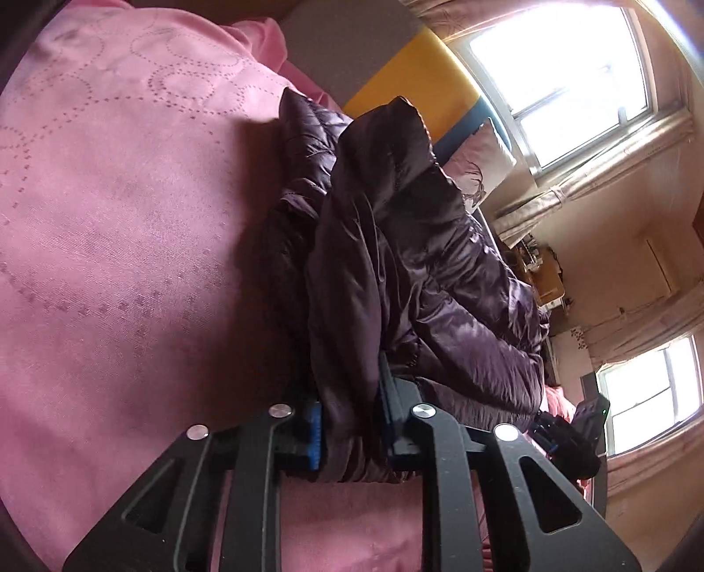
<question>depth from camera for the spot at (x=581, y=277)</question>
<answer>238.0 cm</answer>
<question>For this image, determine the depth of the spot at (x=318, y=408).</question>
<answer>8.7 cm</answer>
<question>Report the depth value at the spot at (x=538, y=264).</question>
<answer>193.6 cm</answer>
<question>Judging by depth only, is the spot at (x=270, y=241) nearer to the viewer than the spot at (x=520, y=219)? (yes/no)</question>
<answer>Yes</answer>
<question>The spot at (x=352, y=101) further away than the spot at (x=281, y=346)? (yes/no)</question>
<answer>Yes</answer>
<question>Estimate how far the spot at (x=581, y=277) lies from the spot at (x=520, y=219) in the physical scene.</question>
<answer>182.2 cm</answer>
